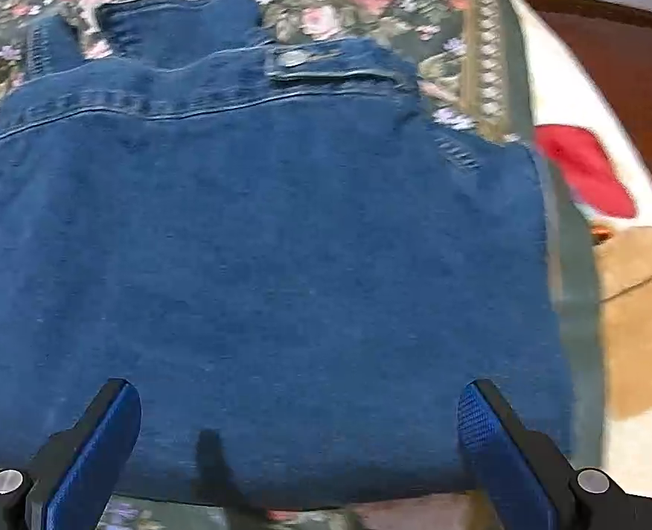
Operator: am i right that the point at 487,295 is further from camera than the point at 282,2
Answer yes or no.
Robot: No.
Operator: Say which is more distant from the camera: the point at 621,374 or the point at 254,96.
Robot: The point at 254,96.
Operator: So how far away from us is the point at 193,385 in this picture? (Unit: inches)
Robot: 6.6 in.
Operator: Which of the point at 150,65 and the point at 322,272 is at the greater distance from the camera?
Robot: The point at 150,65.
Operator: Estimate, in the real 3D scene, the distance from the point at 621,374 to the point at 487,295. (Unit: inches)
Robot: 3.4 in.
